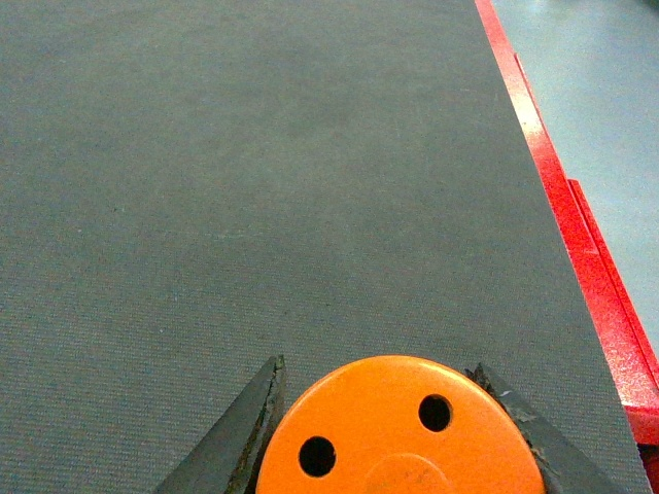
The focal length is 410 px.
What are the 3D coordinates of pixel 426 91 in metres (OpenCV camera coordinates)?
(0.111, -0.199, 0.493)

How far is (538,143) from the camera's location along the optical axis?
438 millimetres

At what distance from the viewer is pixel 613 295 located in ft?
1.003

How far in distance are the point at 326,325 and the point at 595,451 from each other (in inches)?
6.74

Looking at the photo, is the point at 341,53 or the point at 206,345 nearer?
the point at 206,345

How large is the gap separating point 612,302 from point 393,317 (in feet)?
0.547

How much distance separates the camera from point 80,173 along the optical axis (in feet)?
1.179

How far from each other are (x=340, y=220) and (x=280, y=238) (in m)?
0.052

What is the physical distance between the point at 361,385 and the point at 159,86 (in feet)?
1.601

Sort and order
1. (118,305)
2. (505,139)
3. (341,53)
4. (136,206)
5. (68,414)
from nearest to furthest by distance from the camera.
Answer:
1. (68,414)
2. (118,305)
3. (136,206)
4. (505,139)
5. (341,53)

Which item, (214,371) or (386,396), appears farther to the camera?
(214,371)

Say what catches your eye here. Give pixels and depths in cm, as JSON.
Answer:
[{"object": "orange cap", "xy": [397, 437], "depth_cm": 6.7}]

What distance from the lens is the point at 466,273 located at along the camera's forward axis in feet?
1.017

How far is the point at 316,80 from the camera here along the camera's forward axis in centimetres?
49.2

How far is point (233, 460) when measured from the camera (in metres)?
0.065

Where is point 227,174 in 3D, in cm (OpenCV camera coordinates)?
(-9.5, -7.3, 36.8)

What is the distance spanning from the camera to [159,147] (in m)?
0.390

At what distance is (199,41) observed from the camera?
21.36 inches
